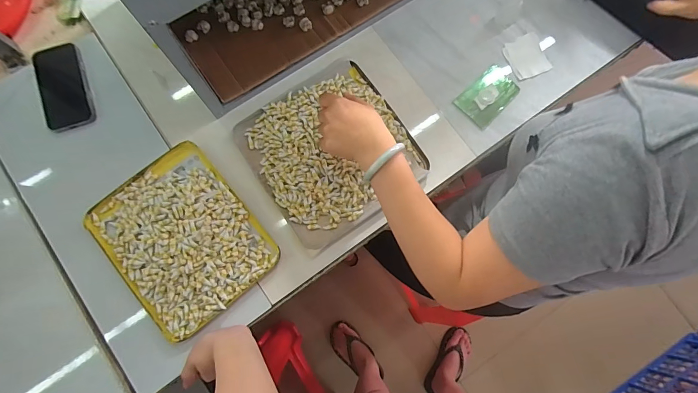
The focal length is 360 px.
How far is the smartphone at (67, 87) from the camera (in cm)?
59.2
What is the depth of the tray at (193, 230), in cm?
53.9
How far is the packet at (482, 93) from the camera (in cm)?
60.8
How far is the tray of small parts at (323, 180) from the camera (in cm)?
56.7
